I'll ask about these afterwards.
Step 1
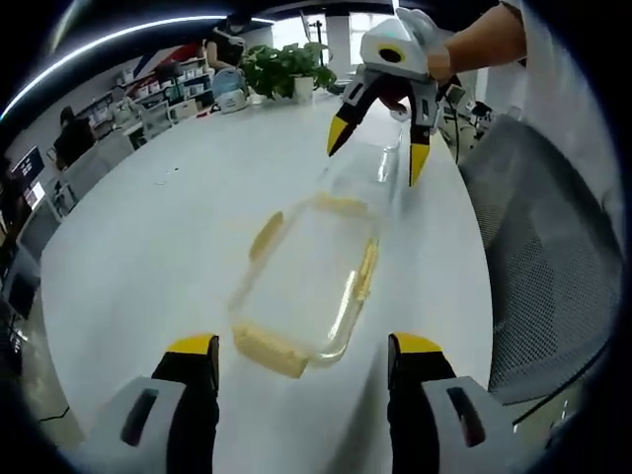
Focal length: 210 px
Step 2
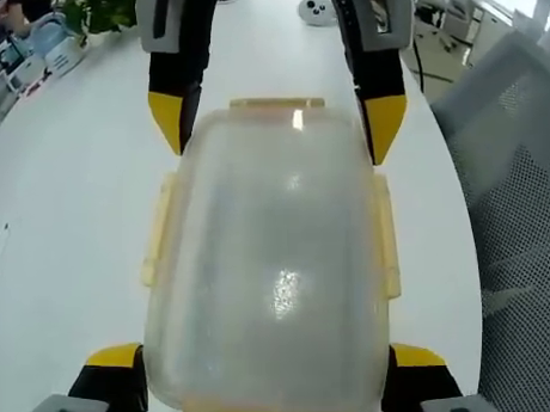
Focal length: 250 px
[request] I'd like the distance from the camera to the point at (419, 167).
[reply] Maybe 21.4cm.
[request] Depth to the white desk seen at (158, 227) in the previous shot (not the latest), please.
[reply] That's 25.9cm.
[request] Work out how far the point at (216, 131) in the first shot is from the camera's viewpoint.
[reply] It's 54.7cm away.
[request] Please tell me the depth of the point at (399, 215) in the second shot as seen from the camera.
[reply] The point at (399, 215) in the second shot sits about 19.1cm away.
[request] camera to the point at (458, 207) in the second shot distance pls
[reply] Its depth is about 19.2cm.
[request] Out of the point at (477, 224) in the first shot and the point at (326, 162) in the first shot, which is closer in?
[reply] The point at (477, 224) in the first shot is closer to the camera.
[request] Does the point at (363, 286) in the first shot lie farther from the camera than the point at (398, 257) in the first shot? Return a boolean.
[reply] False
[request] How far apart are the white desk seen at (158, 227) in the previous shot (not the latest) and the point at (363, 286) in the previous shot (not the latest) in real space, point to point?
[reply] Approximately 30.0cm.
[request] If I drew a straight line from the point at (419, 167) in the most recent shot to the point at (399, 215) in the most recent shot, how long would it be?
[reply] I'd say 6.2cm.
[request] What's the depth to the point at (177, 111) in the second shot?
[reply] Roughly 12.2cm.
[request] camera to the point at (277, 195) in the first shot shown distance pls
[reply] Depth: 28.4cm.
